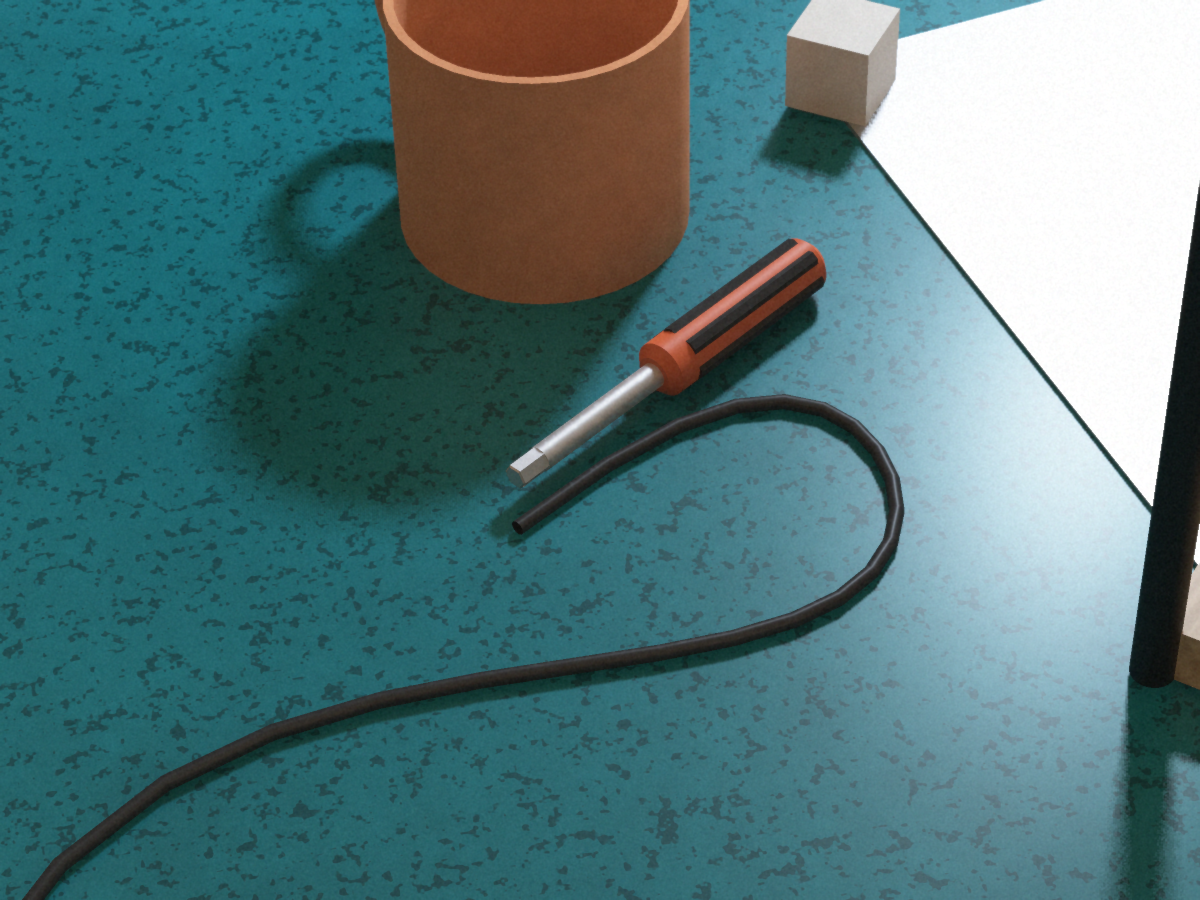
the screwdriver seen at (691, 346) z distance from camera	86.3 cm
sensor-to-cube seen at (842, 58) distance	94.8 cm
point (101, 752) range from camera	77.7 cm
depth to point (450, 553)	82.7 cm
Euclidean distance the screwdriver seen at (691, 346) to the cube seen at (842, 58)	13.5 cm
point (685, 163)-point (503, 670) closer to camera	Point (503, 670)
